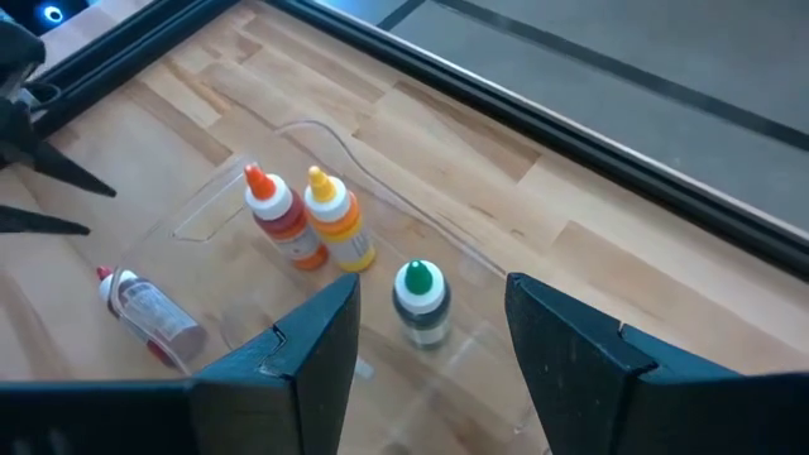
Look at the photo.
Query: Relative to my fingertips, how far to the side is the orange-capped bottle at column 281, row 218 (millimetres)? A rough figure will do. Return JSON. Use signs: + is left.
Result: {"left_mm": 92}
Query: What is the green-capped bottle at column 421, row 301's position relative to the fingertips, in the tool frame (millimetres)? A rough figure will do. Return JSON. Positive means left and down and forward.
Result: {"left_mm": 1, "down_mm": 60, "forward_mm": 98}
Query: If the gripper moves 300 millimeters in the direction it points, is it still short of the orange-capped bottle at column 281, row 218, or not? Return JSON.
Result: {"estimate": false}
